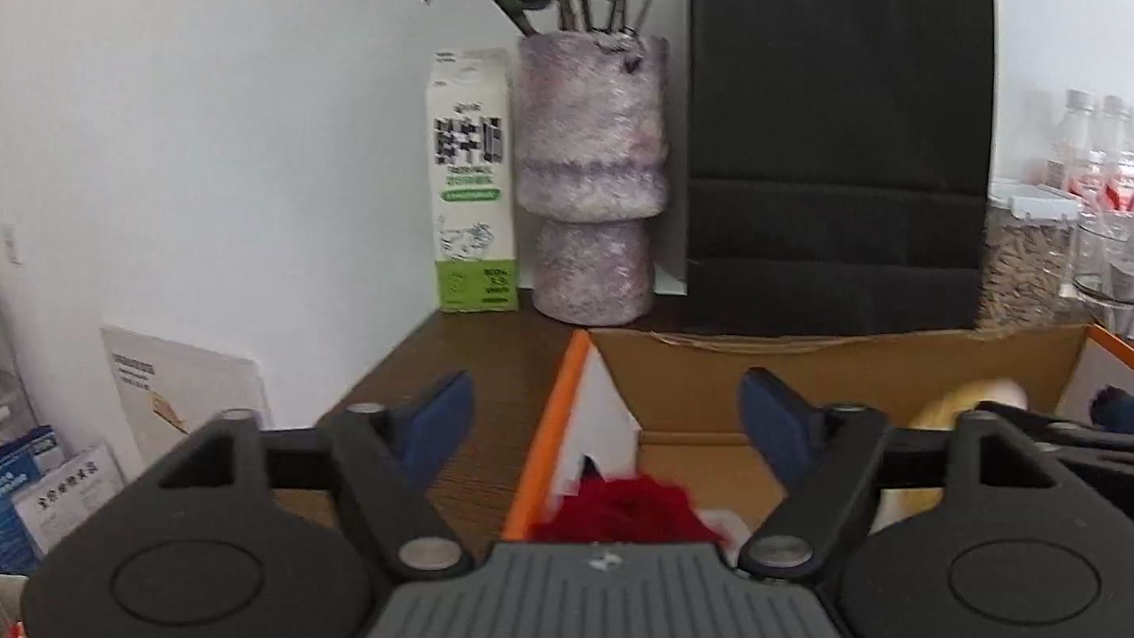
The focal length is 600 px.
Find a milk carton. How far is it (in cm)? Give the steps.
Location: (467, 94)
Edge pixels: (465, 51), (478, 310)
Size in pixels = √((478 − 465)² + (310 − 51)²) = 259 px
True size ≈ 23.7 cm
Distance = focal length × true size / size in pixels = 600 × 23.7 / 259 = 54.9 cm
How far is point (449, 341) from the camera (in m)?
0.479
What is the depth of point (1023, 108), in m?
0.509
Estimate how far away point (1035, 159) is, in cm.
51.8
